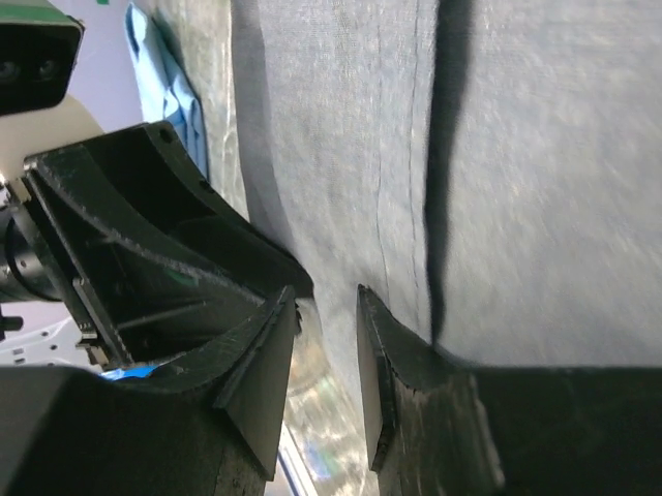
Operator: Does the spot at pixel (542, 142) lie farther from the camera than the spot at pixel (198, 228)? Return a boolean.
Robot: False
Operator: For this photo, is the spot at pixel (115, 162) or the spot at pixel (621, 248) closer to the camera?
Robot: The spot at pixel (621, 248)
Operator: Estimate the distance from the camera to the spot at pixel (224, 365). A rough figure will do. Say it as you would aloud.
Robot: Eight centimetres
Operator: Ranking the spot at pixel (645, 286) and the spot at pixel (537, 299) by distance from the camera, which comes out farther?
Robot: The spot at pixel (537, 299)
